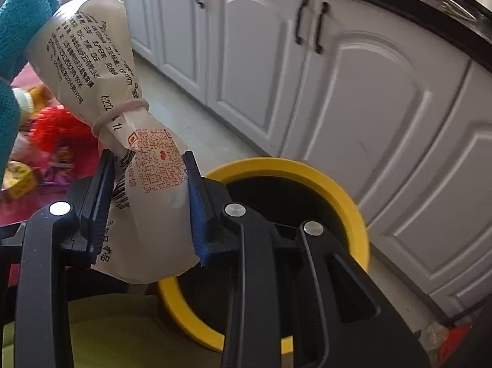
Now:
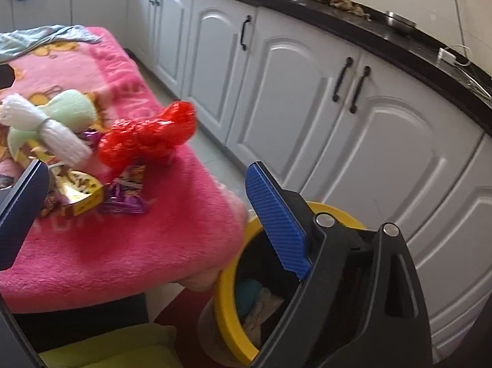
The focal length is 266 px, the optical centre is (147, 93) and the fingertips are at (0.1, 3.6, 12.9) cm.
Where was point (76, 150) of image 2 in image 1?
[15, 143]
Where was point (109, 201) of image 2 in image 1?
[43, 183]
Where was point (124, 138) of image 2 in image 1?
[46, 125]
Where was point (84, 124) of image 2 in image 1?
[22, 118]
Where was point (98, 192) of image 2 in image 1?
[29, 176]
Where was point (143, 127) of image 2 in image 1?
[60, 111]
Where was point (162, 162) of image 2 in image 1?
[90, 140]
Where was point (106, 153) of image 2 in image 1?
[35, 141]
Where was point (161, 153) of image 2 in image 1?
[80, 132]
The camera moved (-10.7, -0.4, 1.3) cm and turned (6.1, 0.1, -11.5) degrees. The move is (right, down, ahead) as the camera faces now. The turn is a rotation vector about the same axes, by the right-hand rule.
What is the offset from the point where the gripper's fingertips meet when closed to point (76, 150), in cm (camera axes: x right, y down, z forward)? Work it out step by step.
Same point in image 1: (15, 143)
Lens distortion: too large to triangulate
Depth ≈ 29.2 cm
Right of the camera ≈ -8.1 cm
Down from the camera ≈ 6.6 cm
Offset = (right, down, depth) - fingertips = (-8.1, 6.6, 29.2) - (0.1, 3.6, 12.9) = (-8.2, 3.0, 16.3) cm
Would closing now pinch that exact spot? no
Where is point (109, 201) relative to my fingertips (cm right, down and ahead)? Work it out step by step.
Same point in image 1: (43, 183)
Lens distortion: too large to triangulate
Depth ≈ 26.4 cm
Right of the camera ≈ -4.0 cm
Down from the camera ≈ 11.5 cm
Offset = (right, down, depth) - fingertips = (-4.0, 11.5, 26.4) - (0.1, 3.6, 12.9) = (-4.1, 7.9, 13.5) cm
Would closing now pinch that exact spot? no
